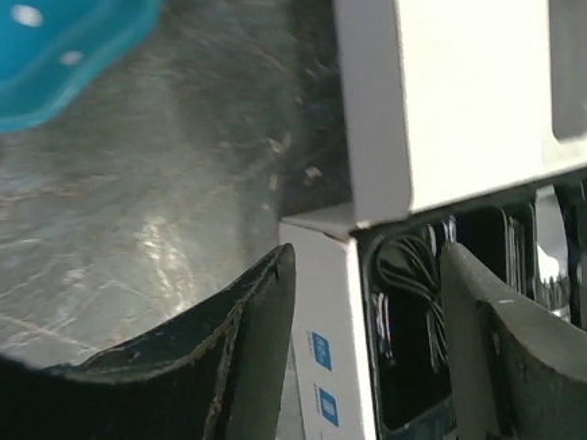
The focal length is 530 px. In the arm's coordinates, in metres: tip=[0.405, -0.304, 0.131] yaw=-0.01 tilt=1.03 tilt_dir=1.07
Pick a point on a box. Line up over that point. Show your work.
Box: pixel (529, 41)
Spot straight below the gripper: (212, 228)
Error right in the image ≈ 0.149 m
Error up in the image ≈ 0.095 m
Image right, in the arm's axes = (cos(yaw), sin(yaw)) = (cos(-0.01), sin(-0.01)) = (1.000, -0.010)
Image up, in the arm's axes = (-sin(yaw), cos(yaw)) = (0.010, 1.000)
Move = error right · image right + error up · image up = 0.149 · (1.000, -0.010) + 0.095 · (0.010, 1.000) = (0.150, 0.094) m
Goal = tip + move = (0.405, -0.304) + (0.150, 0.094) = (0.555, -0.210) m
Distance to move = √(0.150² + 0.094²) = 0.177 m
Lined up already (within 0.02 m)? 0.177 ≥ 0.02, so no
